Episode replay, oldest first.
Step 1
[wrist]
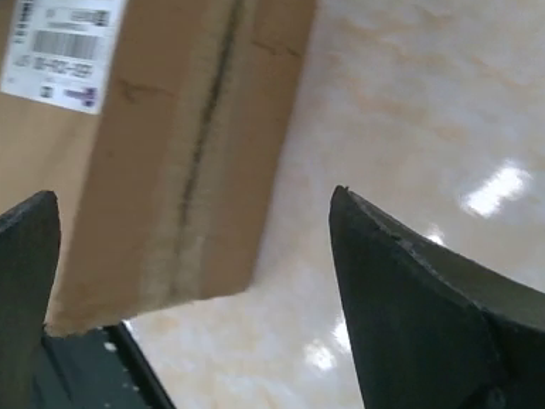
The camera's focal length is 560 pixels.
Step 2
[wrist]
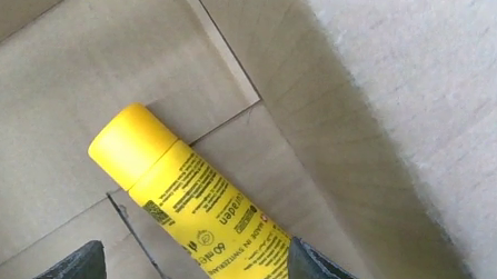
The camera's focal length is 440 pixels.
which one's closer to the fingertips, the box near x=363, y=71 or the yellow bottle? the yellow bottle
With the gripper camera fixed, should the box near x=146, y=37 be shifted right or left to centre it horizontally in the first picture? right
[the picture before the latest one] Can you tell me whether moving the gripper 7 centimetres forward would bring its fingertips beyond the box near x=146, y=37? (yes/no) no
